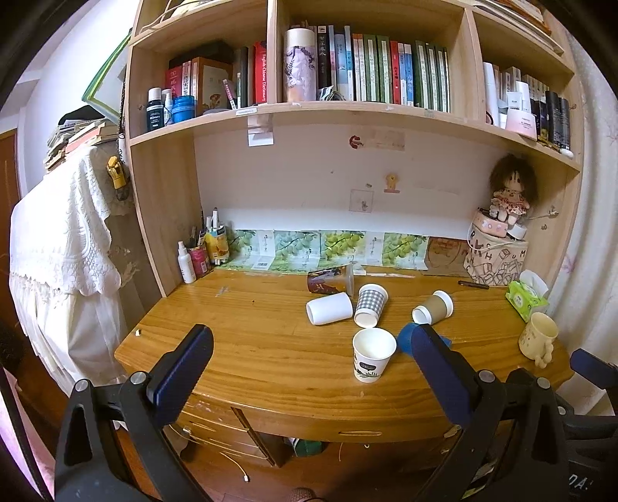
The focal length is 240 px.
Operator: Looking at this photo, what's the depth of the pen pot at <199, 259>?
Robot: about 27.3 inches
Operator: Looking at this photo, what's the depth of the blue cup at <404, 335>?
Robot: about 16.4 inches
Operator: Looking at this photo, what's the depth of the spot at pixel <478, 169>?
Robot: about 22.9 inches
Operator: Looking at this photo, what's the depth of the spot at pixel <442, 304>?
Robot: about 18.6 inches
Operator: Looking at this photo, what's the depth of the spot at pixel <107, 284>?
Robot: about 17.5 inches
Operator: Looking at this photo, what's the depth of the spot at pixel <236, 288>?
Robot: about 25.8 inches
